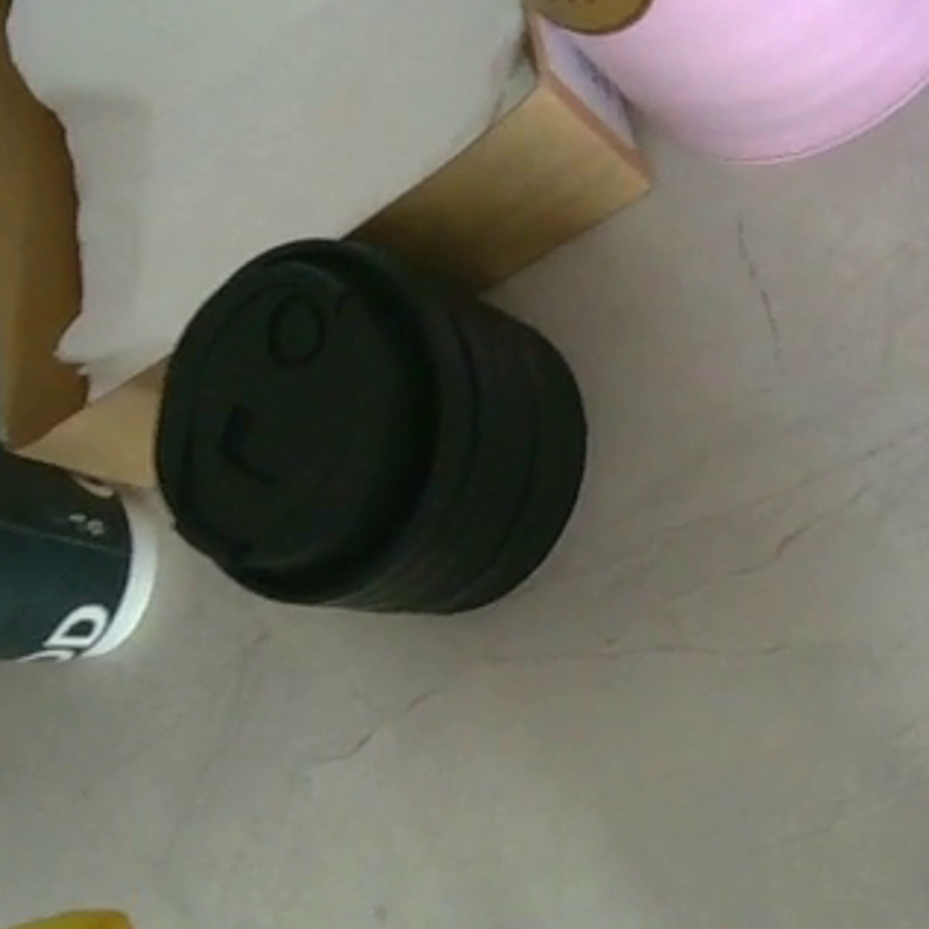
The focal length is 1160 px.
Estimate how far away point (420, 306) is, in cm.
26.2
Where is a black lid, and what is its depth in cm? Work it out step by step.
Location: (297, 420)
Edges: (183, 535), (405, 313)
Span in the image = sqrt((405 - 183)^2 + (535 - 313)^2) = 314 px
Physical span: about 7.8 cm
Depth = focal length * physical span / span in the image = 1160 * 7.8 / 314 = 28.8 cm
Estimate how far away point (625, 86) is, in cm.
28.1
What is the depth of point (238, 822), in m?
0.359
